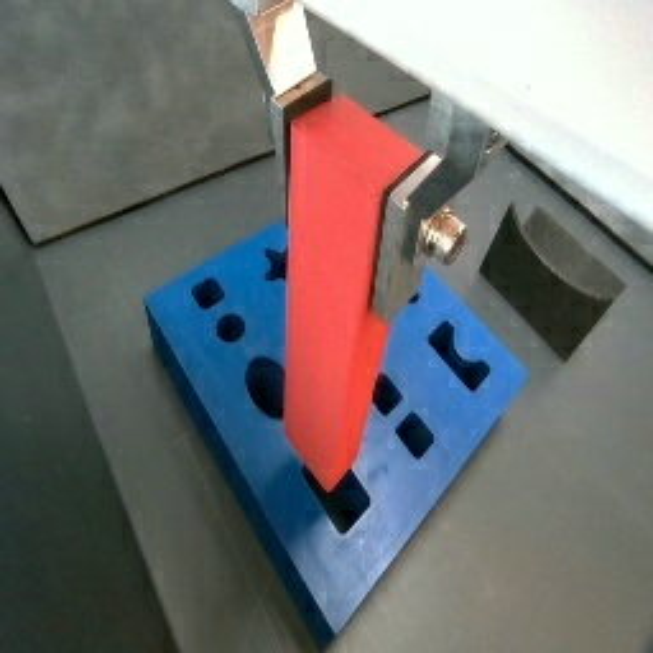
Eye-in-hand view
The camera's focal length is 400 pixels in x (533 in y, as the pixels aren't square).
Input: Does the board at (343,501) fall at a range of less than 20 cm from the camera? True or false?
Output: false
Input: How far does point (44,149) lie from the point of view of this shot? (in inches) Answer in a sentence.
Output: Seen from the camera, point (44,149) lies at a depth of 14.9 in.
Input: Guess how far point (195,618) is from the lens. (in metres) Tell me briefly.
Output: The distance between the lens and point (195,618) is 0.257 m.
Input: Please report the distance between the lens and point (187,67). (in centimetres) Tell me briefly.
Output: Point (187,67) lies at roughly 44.7 cm from the camera.
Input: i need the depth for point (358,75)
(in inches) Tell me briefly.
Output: The z-distance from the camera to point (358,75) is 22.9 in.
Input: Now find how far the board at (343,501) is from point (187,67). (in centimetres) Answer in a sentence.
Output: Taking depth into account, point (187,67) and the board at (343,501) are 38.8 cm apart.
